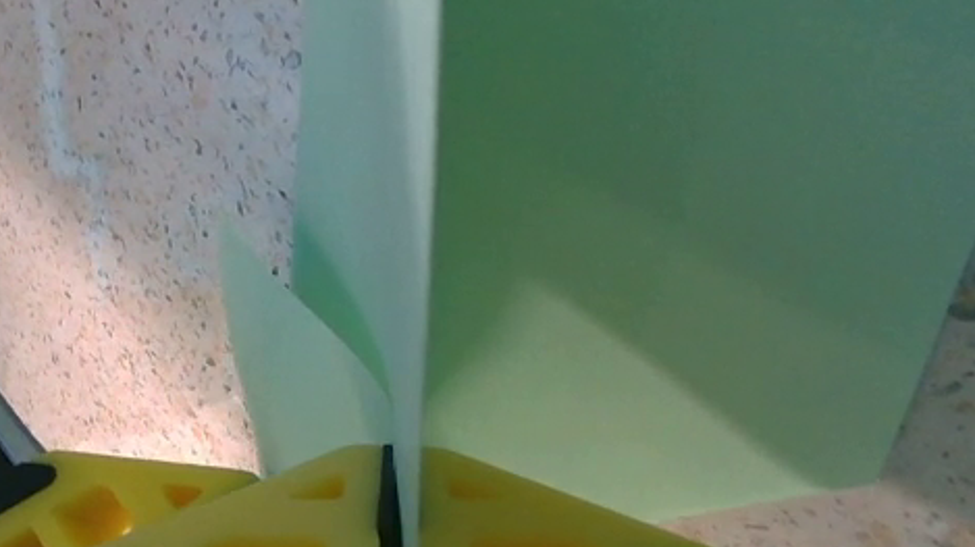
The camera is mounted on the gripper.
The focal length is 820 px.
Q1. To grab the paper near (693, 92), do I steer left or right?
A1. Right, no doubt.

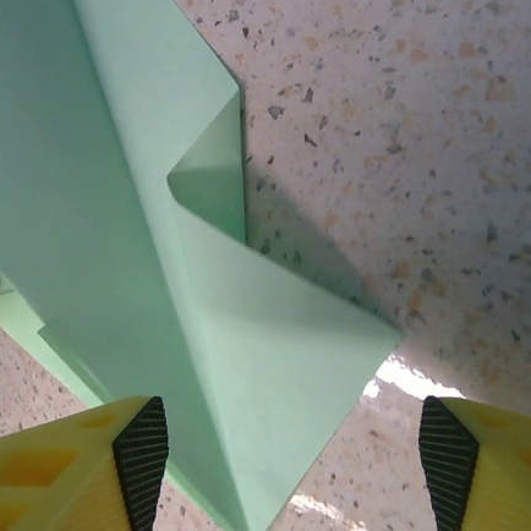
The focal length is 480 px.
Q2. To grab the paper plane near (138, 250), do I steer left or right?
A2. Left, no doubt.

